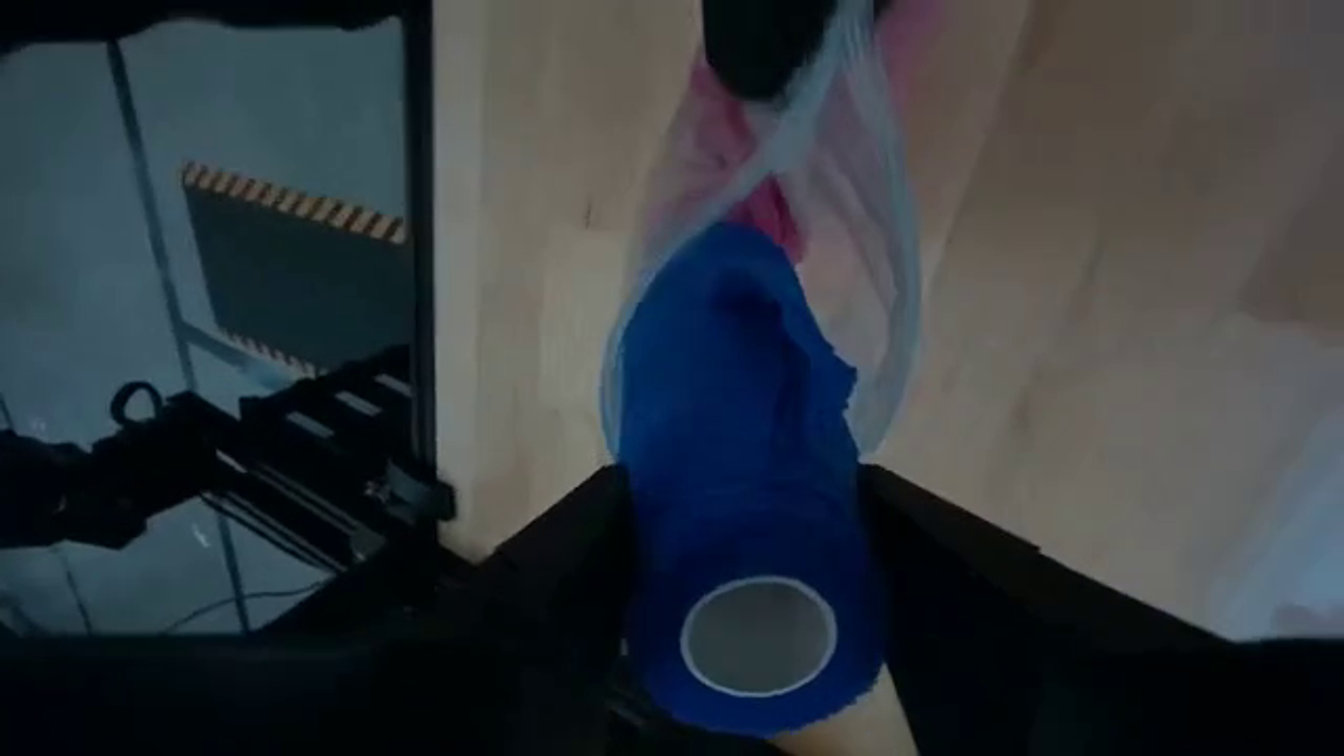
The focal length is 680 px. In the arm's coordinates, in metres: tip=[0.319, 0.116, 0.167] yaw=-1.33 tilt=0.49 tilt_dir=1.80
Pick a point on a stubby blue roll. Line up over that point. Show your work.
Stubby blue roll: at (740, 454)
Spot straight below the gripper: (743, 497)
Error right in the picture ≈ 0.006 m
Error up in the picture ≈ 0.016 m
Picture right, in the arm's axes = (cos(yaw), sin(yaw)) = (cos(-1.33), sin(-1.33)) = (0.238, -0.971)
Picture up, in the arm's axes = (-sin(yaw), cos(yaw)) = (0.971, 0.238)
Move = error right × picture right + error up × picture up = 0.006 × (0.238, -0.971) + 0.016 × (0.971, 0.238) = (0.017, -0.002) m
Target = tip + move = (0.319, 0.116) + (0.017, -0.002) = (0.336, 0.114) m
Distance to move = √(0.017² + (-0.002)²) = 0.017 m
Already lined up (within 0.02 m)? 0.017 < 0.02, so yes
